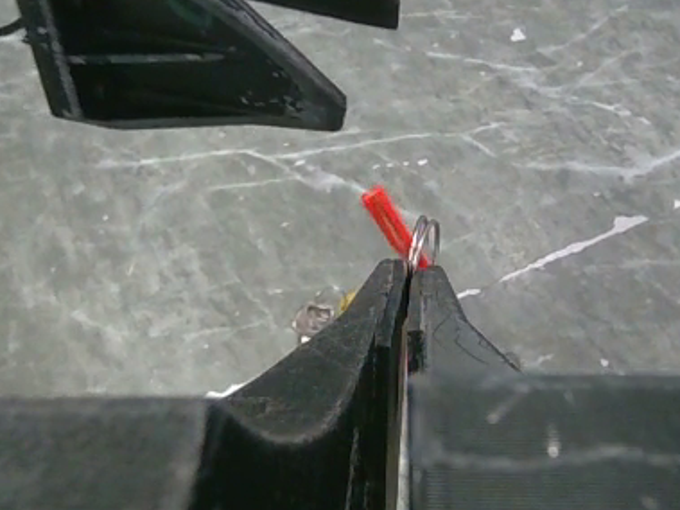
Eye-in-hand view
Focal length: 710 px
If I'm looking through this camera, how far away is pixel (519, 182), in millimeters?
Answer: Roughly 439 mm.
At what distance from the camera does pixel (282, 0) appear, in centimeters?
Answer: Approximately 28.0 cm.
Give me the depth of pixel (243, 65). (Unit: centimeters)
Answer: It's about 21.0 cm away.
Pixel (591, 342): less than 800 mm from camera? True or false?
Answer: True
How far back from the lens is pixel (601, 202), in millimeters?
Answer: 421 mm from the camera.
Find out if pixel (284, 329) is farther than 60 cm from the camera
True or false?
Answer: False
